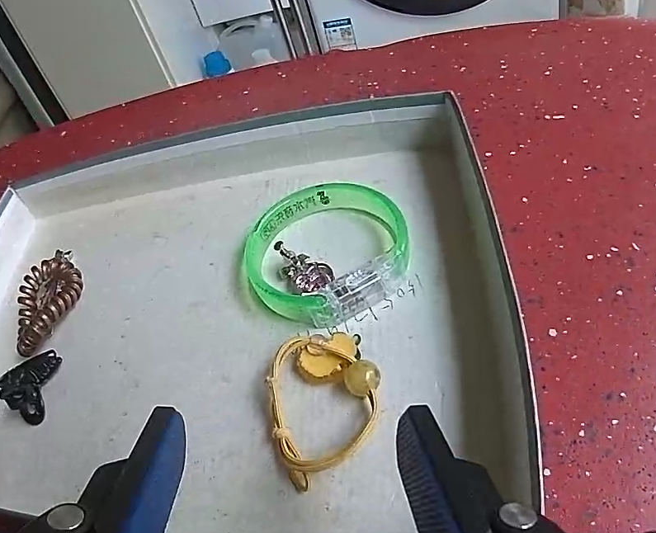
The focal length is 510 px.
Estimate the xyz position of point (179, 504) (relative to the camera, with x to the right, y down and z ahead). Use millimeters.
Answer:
(-57, 93, 177)

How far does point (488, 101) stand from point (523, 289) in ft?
0.469

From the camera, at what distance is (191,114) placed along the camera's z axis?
364 millimetres

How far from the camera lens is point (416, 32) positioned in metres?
1.108

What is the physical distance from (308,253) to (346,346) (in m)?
0.060

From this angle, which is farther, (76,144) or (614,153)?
(76,144)

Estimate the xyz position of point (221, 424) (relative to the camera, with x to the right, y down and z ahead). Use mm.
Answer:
(-43, 64, 196)

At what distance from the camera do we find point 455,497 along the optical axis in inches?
3.18

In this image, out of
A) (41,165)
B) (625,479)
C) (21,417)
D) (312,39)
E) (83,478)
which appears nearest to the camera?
(625,479)

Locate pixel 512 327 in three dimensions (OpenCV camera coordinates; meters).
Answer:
(0.064, 0.020, 0.166)

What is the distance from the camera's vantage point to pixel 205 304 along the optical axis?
0.776 feet

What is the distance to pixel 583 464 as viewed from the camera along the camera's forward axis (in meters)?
0.159

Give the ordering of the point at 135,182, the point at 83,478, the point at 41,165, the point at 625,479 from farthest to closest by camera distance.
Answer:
the point at 41,165
the point at 135,182
the point at 83,478
the point at 625,479

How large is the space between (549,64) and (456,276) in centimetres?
20.1

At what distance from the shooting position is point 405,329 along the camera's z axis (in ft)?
0.676

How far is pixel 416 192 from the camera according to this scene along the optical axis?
255 millimetres

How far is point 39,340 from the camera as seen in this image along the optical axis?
0.236 m

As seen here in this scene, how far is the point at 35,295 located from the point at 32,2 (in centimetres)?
81.8

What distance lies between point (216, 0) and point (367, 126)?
3.381ft

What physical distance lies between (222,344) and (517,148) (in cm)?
18.9

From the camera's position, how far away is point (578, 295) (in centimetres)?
20.3

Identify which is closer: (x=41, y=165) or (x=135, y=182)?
(x=135, y=182)

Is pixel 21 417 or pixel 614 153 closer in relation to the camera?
pixel 21 417
